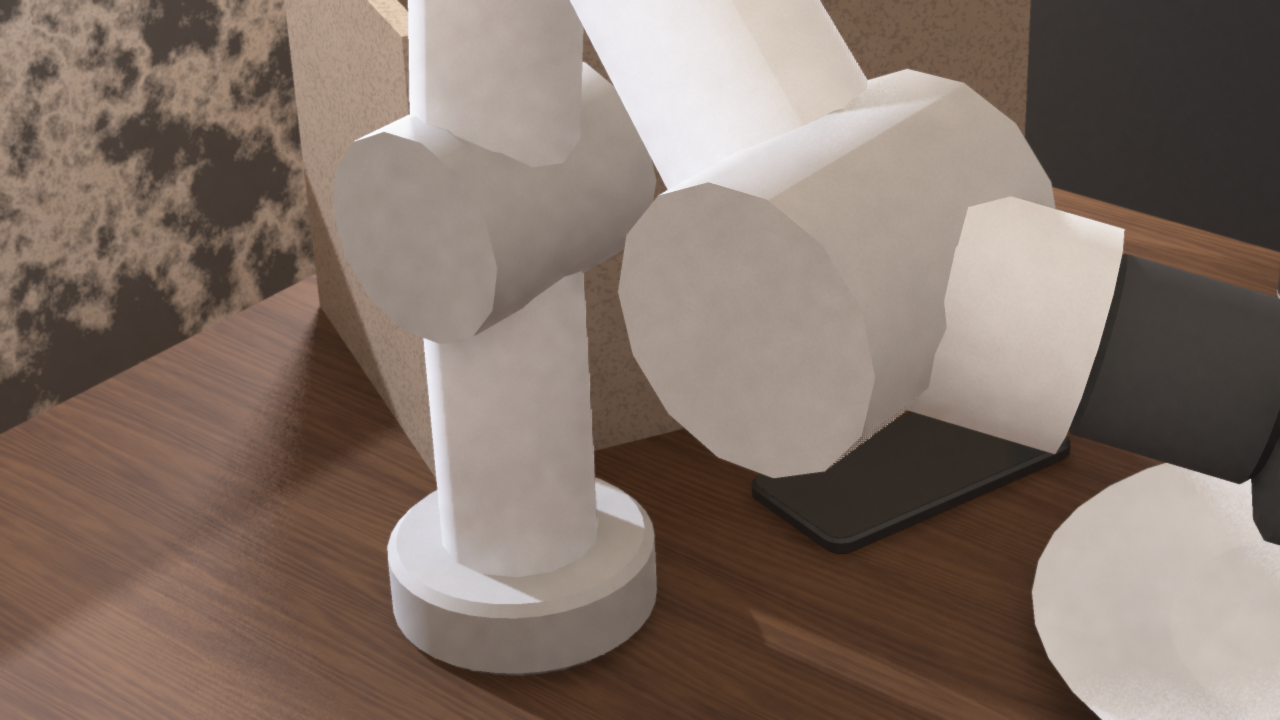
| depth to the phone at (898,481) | 108.3 centimetres |
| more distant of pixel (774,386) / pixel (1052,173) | pixel (1052,173) |
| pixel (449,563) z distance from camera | 99.1 centimetres |
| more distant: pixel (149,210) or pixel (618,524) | pixel (149,210) |
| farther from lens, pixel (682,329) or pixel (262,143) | pixel (262,143) |
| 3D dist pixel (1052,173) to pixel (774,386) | 113.8 centimetres |
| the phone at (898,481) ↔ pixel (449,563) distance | 21.6 centimetres |
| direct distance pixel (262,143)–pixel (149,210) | 9.0 centimetres |
